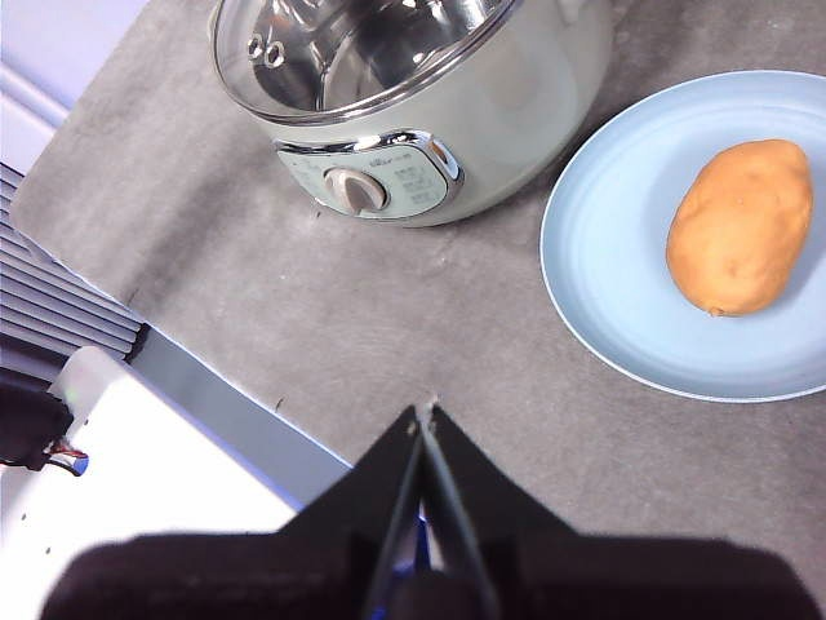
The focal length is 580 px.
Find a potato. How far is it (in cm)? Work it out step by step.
Location: (738, 226)
Endpoints: (703, 309), (780, 140)
Size in pixels = sqrt((780 - 703)^2 + (309 - 140)^2) = 186 px
Actual size ≈ 9.2 cm
Depth = focal length * actual size / size in pixels = 580 * 9.2 / 186 = 28.7 cm
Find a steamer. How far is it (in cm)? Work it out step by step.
Location: (516, 116)
Endpoints: (249, 113), (586, 113)
Size in pixels = 586 - 249 = 337 px
Actual size ≈ 20.8 cm
Depth = focal length * actual size / size in pixels = 580 * 20.8 / 337 = 35.8 cm
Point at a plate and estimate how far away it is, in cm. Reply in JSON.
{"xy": [607, 286], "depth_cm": 35.3}
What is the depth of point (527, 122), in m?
0.341
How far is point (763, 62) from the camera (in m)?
0.370
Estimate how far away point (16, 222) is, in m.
0.690
